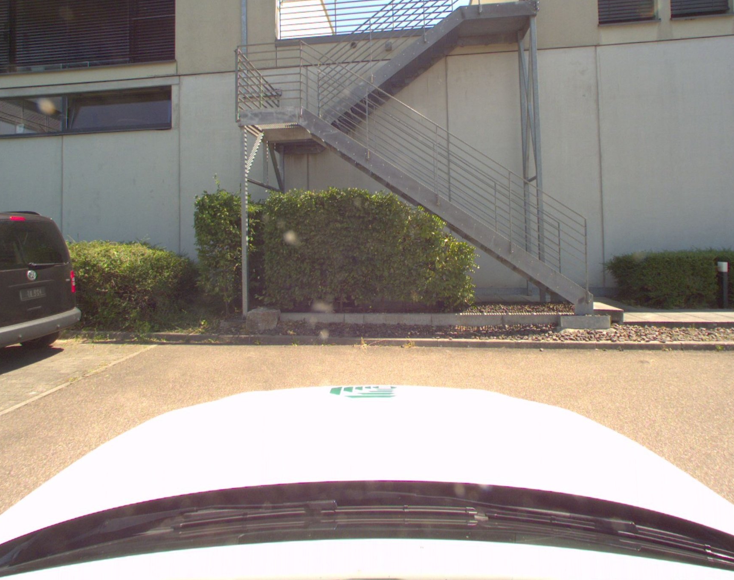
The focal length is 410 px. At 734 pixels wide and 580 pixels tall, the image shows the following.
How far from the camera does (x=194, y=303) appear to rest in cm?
761

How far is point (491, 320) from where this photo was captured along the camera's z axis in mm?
6153

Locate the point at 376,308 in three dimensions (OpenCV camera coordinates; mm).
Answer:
(157, 290, 6981)

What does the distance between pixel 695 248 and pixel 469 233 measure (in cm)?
494

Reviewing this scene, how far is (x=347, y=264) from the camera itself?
20.5 feet

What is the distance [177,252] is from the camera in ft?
29.2

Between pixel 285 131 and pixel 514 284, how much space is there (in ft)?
17.2

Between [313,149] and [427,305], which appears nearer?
[427,305]

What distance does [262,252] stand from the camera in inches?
278

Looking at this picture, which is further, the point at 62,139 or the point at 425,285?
the point at 62,139

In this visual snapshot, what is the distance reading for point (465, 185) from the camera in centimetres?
687

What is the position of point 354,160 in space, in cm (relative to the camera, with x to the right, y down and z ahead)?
(-20, -194, 605)

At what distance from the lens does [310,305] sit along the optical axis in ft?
23.9

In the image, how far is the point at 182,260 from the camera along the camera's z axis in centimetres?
718

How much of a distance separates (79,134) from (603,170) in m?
11.1

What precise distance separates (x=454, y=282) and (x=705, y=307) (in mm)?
4210

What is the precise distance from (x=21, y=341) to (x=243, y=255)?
2.88 m

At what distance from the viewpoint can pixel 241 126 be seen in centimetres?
619

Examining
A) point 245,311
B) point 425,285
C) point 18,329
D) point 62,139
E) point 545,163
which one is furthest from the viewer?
point 62,139

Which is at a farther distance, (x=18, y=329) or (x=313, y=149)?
(x=313, y=149)

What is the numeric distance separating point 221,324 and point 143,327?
118cm

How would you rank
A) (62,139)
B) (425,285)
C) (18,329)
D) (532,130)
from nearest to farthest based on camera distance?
(18,329) < (425,285) < (532,130) < (62,139)

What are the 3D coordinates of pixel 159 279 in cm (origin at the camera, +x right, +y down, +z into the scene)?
(-333, -18, 661)
